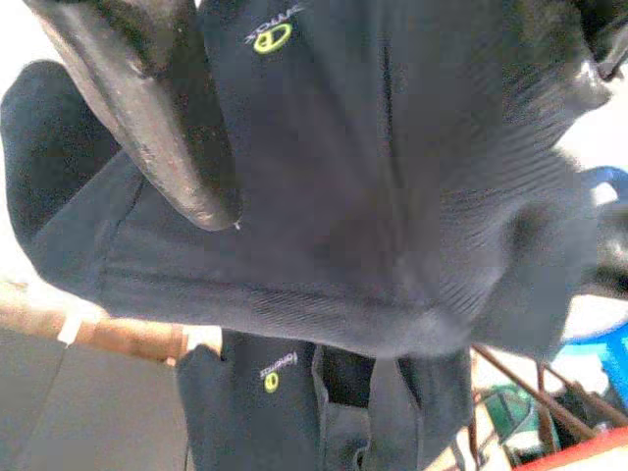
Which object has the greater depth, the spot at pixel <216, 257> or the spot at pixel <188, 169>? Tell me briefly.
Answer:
My answer is the spot at pixel <216, 257>.
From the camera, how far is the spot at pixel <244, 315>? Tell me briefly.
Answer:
Around 116mm.
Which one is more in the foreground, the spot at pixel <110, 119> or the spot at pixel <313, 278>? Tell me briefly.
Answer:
The spot at pixel <110, 119> is the nearer one.
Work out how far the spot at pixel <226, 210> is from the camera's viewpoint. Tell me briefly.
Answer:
Maybe 91mm.
